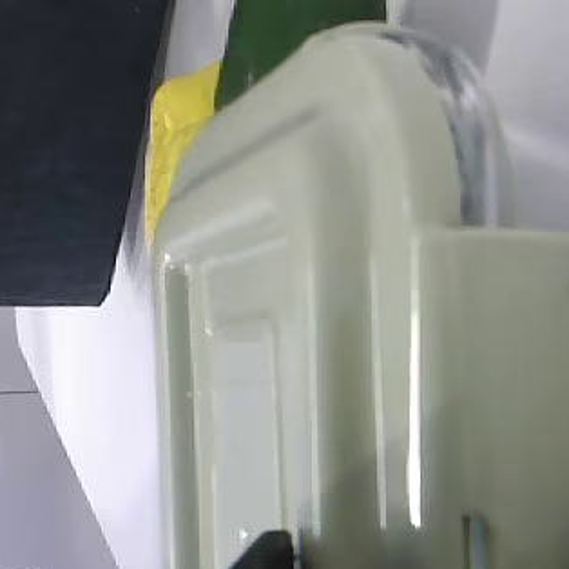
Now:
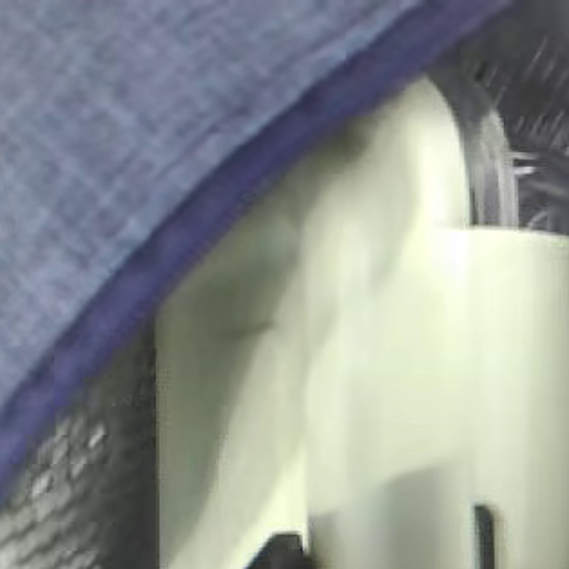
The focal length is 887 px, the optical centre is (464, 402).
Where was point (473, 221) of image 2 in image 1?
moved
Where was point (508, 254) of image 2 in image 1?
moved
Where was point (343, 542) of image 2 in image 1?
moved
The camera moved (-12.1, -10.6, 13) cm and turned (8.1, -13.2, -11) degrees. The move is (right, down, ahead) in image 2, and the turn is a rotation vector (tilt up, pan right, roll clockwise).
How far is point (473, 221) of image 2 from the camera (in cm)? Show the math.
Match in image 1: it moved, so can't triangulate
Depth ≈ 9.6 cm
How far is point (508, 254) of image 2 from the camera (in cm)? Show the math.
Match in image 1: it moved, so can't triangulate
Depth ≈ 9.5 cm
